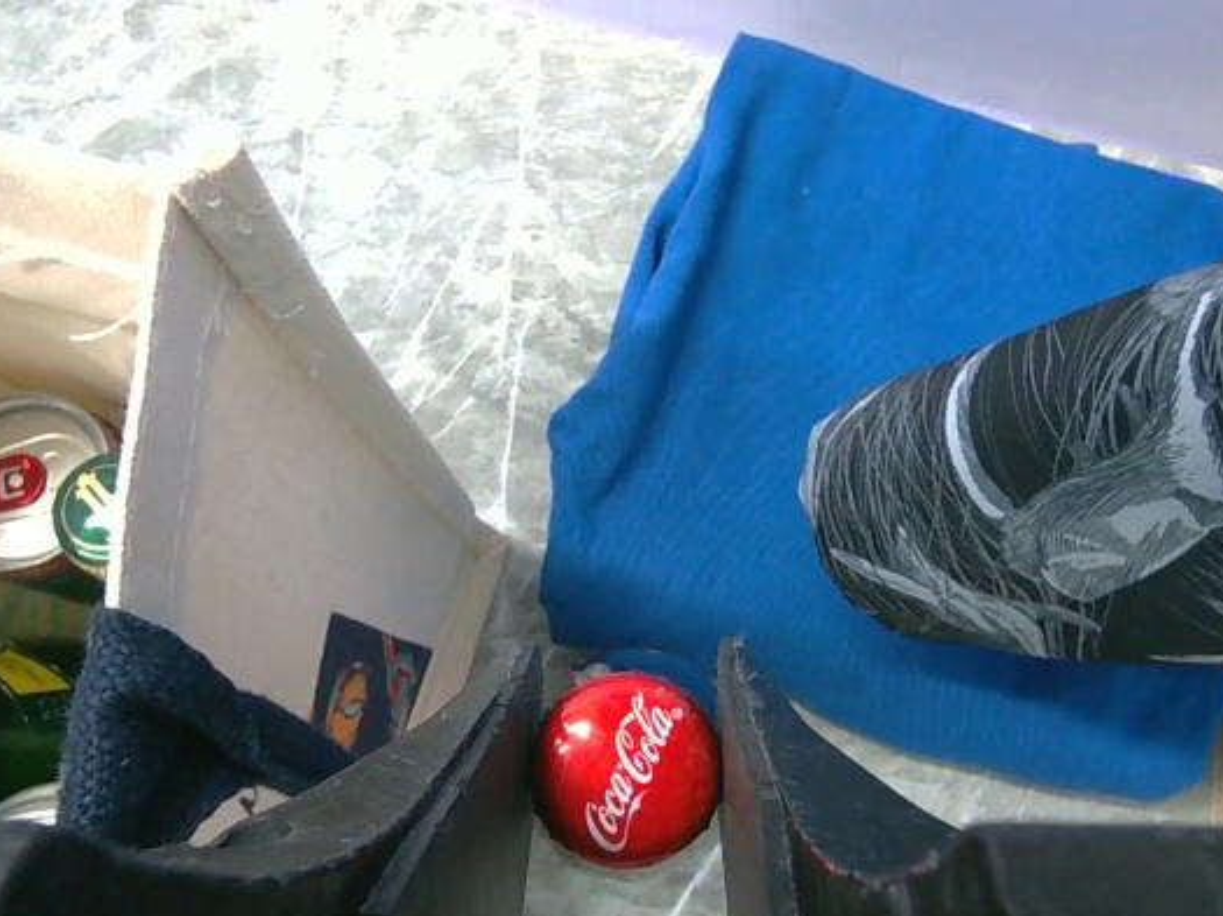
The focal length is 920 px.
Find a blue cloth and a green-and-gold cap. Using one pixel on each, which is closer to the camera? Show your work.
Blue cloth: at (853, 231), depth ≈ 38.6 cm
Green-and-gold cap: at (87, 511), depth ≈ 19.0 cm
Compare the depths: 19.0 < 38.6
Closer to the camera: green-and-gold cap
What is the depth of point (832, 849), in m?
0.069
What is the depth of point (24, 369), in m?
0.248
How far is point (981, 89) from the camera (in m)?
0.425
